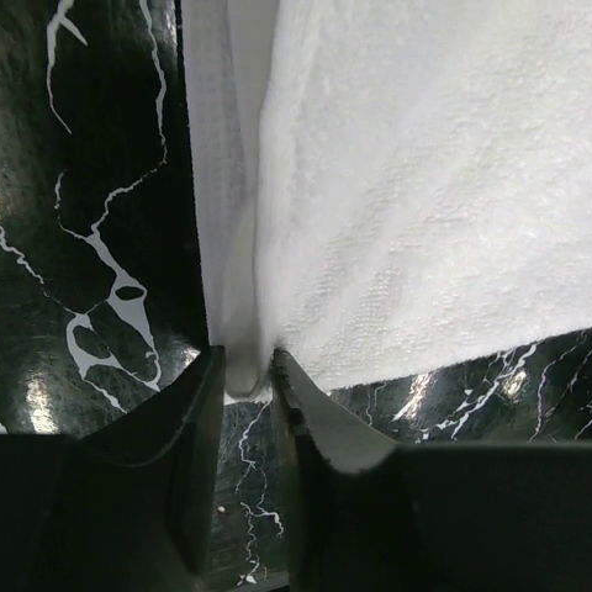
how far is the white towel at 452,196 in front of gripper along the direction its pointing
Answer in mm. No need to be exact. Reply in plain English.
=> Roughly 35 mm ahead of the tips.
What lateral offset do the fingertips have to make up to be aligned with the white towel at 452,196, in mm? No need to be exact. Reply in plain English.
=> Around 62 mm right.
